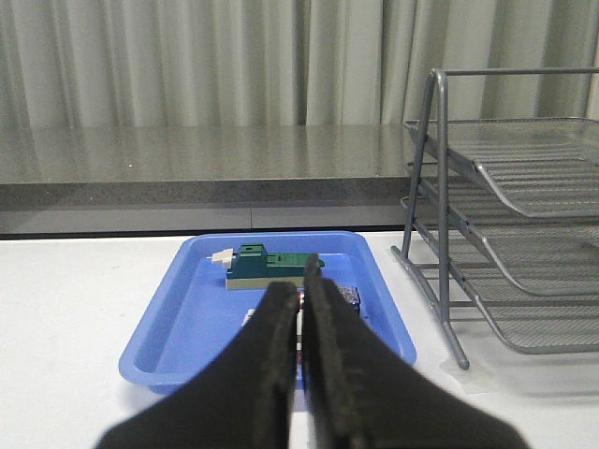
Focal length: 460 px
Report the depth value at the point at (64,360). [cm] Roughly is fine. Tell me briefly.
Maybe 45 centimetres.

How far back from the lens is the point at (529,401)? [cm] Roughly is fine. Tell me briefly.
It's about 39 centimetres away.

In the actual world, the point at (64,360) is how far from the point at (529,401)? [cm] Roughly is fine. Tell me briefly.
They're about 43 centimetres apart.

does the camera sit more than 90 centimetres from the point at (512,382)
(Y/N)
N

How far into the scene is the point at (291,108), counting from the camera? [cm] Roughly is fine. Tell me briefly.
I'd estimate 125 centimetres.

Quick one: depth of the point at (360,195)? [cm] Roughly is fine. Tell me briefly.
Close to 75 centimetres.

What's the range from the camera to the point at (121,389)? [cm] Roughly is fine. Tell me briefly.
Its depth is about 41 centimetres.

